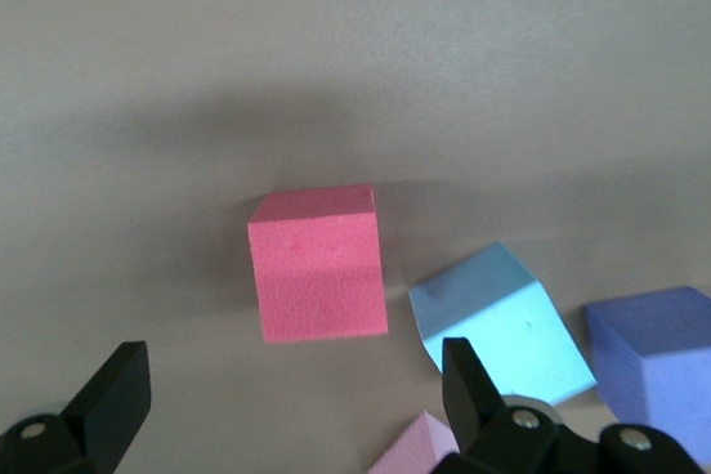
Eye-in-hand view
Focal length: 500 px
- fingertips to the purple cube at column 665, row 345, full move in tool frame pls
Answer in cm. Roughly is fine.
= 17 to the right; 3 down; 7 forward
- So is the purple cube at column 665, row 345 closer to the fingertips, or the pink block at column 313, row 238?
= pink block
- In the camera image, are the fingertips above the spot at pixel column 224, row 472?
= yes
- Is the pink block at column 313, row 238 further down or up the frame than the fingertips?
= up
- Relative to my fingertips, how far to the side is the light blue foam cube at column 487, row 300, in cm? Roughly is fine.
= 9 to the right
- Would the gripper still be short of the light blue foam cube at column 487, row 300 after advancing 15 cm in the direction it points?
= no
